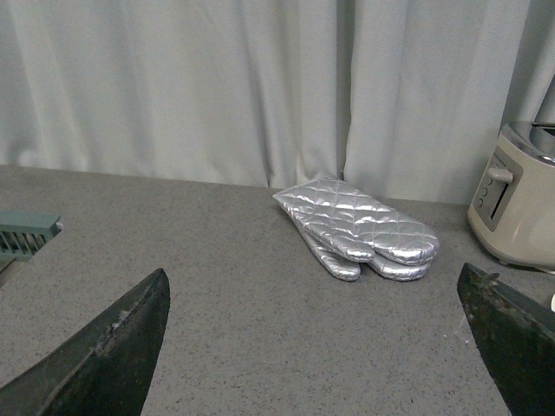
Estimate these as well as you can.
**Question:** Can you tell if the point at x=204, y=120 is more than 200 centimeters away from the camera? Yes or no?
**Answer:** no

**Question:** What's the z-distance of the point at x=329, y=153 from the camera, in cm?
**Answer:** 66 centimeters

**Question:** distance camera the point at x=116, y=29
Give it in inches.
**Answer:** 24 inches

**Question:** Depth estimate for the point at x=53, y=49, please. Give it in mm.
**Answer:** 617 millimeters

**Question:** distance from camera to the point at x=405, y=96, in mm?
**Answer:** 593 millimeters

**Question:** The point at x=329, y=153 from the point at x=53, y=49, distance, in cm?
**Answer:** 54 centimeters

